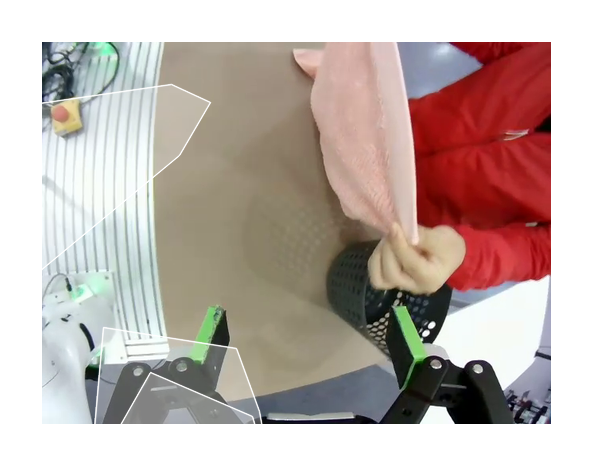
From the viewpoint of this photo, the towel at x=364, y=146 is 338 mm away.
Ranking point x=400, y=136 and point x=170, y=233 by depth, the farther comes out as point x=170, y=233.
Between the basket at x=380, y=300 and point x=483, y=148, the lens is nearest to point x=483, y=148.
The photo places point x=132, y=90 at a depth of 604 mm.
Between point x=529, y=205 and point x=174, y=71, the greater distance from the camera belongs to point x=174, y=71.
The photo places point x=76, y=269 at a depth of 570 mm.
